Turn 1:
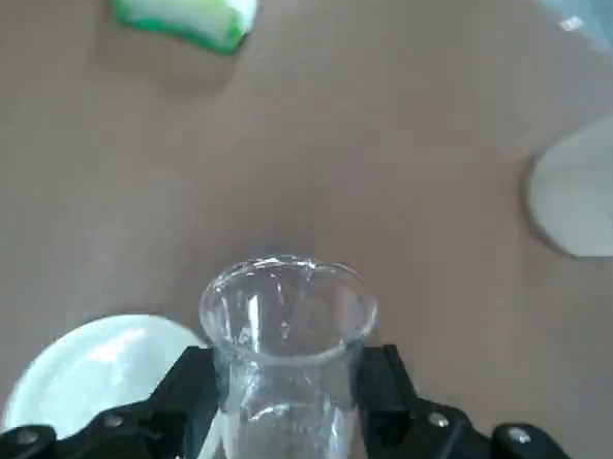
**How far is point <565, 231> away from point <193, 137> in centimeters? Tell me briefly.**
Straight line: 38.4 cm.

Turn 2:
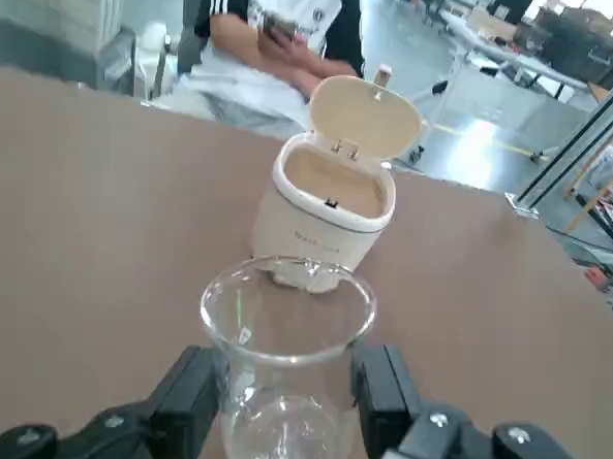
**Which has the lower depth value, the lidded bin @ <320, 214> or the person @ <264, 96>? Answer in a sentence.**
The lidded bin is closer.

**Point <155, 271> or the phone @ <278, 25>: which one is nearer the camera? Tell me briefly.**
Closer: point <155, 271>

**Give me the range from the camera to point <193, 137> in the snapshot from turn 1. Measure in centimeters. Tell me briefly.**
33.4 cm or so.

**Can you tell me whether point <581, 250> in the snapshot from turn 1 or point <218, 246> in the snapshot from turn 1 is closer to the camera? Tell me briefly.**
Point <218, 246> in the snapshot from turn 1, it seems.

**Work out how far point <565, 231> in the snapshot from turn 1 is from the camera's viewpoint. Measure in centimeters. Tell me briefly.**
Approximately 41.2 cm.

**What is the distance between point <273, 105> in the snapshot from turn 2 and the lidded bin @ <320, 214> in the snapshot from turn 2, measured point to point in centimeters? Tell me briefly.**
Roughly 78.8 cm in a straight line.

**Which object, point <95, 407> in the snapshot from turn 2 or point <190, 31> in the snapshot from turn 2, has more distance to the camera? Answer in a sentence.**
Point <190, 31> in the snapshot from turn 2 is further.

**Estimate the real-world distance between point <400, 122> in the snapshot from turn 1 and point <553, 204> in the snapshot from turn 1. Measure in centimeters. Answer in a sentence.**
The distance is about 18.2 cm.

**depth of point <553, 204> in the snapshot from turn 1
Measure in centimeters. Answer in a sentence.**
The depth is 40.7 cm.

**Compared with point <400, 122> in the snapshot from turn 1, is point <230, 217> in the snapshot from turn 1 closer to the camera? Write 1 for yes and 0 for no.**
1

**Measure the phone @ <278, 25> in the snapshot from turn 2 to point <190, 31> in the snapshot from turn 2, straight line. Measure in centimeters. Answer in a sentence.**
It's about 35.8 cm.

